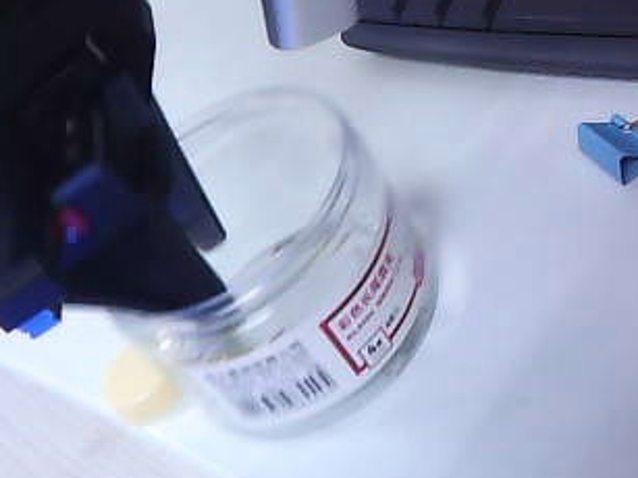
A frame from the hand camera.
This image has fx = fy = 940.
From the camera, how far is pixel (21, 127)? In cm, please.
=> It's roughly 23.2 centimetres from the lens.
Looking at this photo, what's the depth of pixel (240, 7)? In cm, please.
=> 52.9 centimetres, roughly.
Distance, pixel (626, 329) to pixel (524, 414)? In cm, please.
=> Estimated: 3.9 centimetres.
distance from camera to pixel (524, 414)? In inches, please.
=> Maybe 10.7 inches.
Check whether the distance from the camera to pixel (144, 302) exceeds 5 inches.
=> Yes
